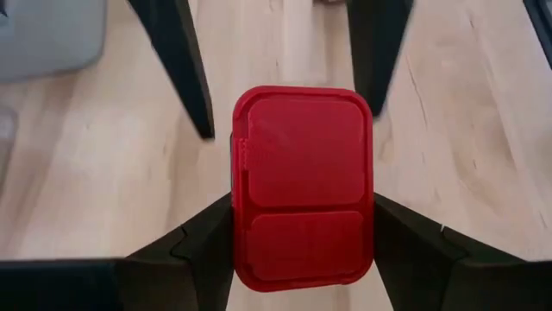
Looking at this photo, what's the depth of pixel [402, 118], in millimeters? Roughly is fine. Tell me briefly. About 241 millimeters.
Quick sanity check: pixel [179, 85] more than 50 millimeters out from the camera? yep
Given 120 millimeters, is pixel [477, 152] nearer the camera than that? nope
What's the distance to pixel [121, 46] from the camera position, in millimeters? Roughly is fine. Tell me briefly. 285 millimeters, roughly.
